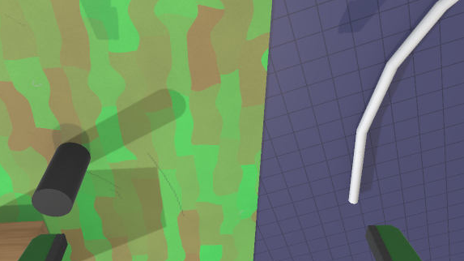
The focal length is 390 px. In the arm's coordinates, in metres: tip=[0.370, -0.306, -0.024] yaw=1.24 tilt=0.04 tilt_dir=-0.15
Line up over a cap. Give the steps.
Cap: at (61, 180)
Going straight down, the gripper lands at: (213, 94)
Offset right in the picture ≈ -0.061 m
Offset up in the picture ≈ -0.024 m
Picture right, in the arm's axes = (cos(yaw), sin(yaw)) = (cos(1.24), sin(1.24)) = (0.325, 0.946)
Picture up, in the arm's axes = (-sin(yaw), cos(yaw)) = (-0.946, 0.325)
Move = offset right × picture right + offset up × picture up = -0.061 × (0.325, 0.946) + (-0.024) × (-0.946, 0.325) = (0.003, -0.066) m
Goal = tip + move = (0.370, -0.306) + (0.003, -0.066) = (0.373, -0.372) m
Length of the move = √(0.003² + (-0.066)²) = 0.066 m
Lined up to begin with (within 0.02 m)? 0.066 ≥ 0.02, so no
